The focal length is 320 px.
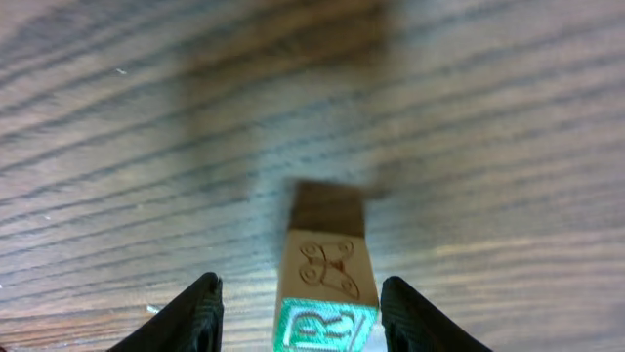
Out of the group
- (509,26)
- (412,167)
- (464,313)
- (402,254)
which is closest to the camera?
(509,26)

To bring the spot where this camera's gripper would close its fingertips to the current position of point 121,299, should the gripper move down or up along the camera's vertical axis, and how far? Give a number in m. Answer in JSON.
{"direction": "down", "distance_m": 0.020}

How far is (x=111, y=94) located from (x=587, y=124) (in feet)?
0.47

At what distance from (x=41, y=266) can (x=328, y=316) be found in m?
0.12

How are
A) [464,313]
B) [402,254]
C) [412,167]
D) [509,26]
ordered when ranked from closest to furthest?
1. [509,26]
2. [412,167]
3. [402,254]
4. [464,313]

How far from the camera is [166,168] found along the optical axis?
0.10m

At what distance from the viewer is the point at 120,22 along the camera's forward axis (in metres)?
0.08

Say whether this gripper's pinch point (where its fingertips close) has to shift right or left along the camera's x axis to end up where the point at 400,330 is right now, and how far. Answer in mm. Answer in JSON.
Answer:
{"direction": "right", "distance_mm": 23}

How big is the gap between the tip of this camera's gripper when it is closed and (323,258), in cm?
1.5

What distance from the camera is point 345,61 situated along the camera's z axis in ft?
0.28

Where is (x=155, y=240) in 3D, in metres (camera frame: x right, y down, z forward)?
(-0.058, 0.025, 0.119)

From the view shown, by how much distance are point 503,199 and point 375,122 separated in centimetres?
5.6

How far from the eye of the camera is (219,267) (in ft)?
0.42

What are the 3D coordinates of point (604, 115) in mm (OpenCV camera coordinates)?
(89, -18, 94)

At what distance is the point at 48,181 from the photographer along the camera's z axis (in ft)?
0.35

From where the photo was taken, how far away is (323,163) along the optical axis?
0.10 m

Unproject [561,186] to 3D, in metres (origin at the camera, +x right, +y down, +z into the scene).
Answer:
(0.086, 0.004, 0.108)

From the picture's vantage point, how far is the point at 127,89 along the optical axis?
90 millimetres

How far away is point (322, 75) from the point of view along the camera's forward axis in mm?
88

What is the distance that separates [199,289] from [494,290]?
124 mm

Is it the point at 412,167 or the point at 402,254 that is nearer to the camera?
the point at 412,167

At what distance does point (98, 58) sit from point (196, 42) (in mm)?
28

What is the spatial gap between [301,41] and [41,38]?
2.68 inches

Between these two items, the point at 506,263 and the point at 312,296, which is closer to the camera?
the point at 312,296

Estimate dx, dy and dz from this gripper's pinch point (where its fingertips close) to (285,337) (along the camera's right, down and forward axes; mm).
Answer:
(-7, 16, 4)

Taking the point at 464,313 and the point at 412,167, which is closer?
the point at 412,167

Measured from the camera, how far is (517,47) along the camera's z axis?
0.08 m
